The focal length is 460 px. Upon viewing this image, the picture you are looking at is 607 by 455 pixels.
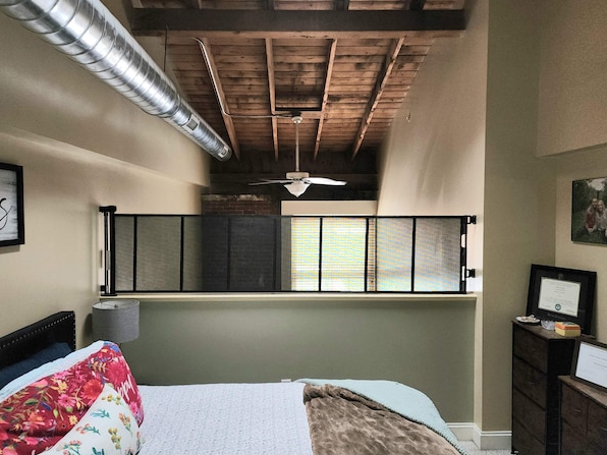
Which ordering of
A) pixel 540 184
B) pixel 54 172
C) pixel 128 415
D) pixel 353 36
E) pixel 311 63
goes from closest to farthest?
1. pixel 128 415
2. pixel 54 172
3. pixel 540 184
4. pixel 353 36
5. pixel 311 63

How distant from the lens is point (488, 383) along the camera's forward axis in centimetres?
361

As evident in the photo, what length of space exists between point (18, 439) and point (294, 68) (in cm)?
465

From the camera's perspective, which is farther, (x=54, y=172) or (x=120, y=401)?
(x=54, y=172)

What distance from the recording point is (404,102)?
606 cm

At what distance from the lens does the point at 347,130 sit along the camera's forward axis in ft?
23.7

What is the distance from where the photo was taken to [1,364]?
89.9 inches

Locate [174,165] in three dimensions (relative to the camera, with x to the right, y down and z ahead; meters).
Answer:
(-1.65, -0.79, 5.91)

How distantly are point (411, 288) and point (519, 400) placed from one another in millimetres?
1109

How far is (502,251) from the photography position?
357cm

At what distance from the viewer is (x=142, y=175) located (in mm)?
5030

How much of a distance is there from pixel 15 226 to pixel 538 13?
3.81 m

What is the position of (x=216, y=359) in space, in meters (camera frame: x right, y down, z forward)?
(-0.69, 1.05, 3.69)

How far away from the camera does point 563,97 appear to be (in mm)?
3230

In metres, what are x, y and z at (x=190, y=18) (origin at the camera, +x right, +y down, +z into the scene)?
(-1.00, -1.85, 4.09)

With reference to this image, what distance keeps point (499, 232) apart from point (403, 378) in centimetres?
138

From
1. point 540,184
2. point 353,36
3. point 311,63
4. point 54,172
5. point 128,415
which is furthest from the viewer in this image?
point 311,63

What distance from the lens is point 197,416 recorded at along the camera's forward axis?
231 centimetres

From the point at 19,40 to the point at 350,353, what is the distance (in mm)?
3043

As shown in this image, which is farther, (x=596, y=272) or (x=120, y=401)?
(x=596, y=272)

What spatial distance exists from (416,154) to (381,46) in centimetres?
133

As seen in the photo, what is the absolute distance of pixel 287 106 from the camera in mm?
6113

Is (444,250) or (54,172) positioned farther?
(444,250)
